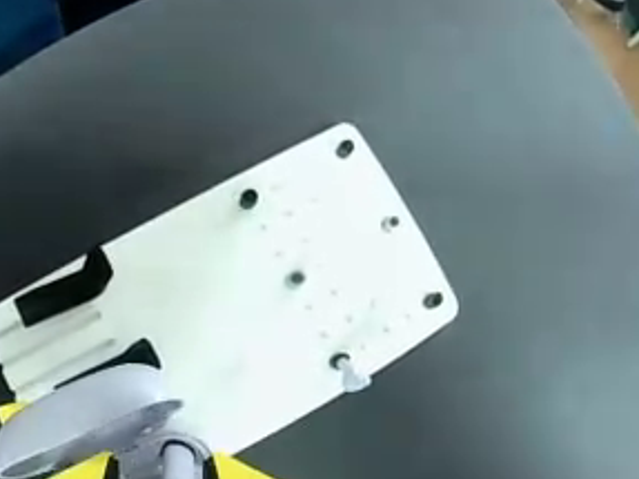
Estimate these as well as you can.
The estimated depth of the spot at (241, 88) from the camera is 34.0 centimeters.
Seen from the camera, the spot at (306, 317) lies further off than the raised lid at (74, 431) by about 22.1 centimeters.
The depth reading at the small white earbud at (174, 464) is 10.0 centimeters.
